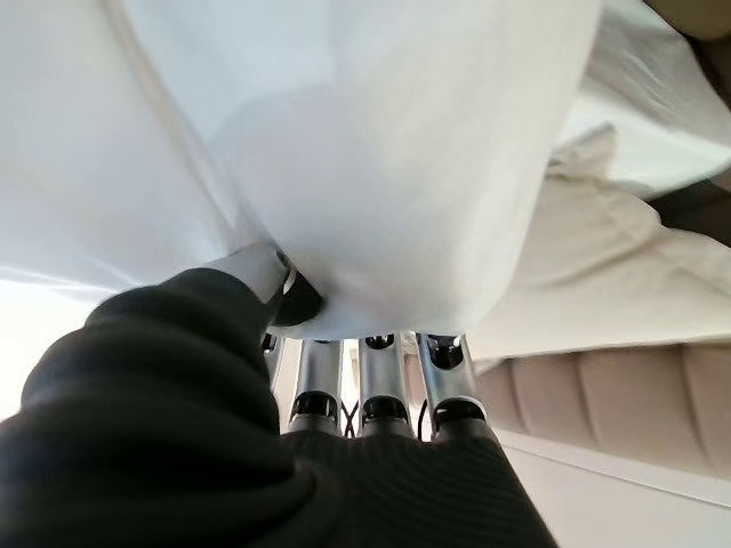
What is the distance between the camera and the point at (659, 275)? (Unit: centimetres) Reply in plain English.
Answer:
From where the picture was taken, the point at (659, 275) is about 39.1 centimetres away.
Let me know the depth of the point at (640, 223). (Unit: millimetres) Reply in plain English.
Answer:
Looking through the camera, the point at (640, 223) is about 382 millimetres away.
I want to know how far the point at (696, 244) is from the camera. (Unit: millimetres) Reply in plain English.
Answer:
The distance from the camera to the point at (696, 244) is 376 millimetres.
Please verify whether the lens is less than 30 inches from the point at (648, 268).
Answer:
yes
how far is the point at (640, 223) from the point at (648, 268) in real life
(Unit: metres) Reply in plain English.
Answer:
A straight line from the point at (648, 268) to the point at (640, 223) would be 0.056 metres long.
